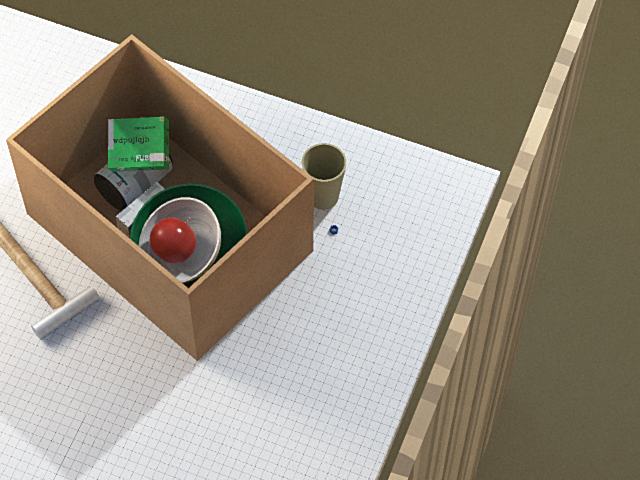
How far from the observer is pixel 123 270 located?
2.575m

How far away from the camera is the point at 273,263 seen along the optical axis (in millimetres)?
2612

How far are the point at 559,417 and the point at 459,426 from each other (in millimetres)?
1042

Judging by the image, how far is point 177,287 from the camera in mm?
2442

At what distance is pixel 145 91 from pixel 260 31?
1186 mm

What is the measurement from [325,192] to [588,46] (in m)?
0.513

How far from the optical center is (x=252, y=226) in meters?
2.733

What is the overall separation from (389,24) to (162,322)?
149.0 centimetres

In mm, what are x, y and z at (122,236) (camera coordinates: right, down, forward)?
(-283, -5, 2474)

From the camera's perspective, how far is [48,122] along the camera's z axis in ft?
8.544

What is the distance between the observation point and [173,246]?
2595mm

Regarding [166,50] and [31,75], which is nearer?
[31,75]

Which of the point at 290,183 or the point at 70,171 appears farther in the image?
the point at 70,171

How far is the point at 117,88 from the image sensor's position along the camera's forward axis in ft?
8.870

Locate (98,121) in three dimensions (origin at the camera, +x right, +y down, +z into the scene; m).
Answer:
(-0.349, -0.187, 2.723)

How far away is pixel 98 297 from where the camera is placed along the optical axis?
2654 millimetres
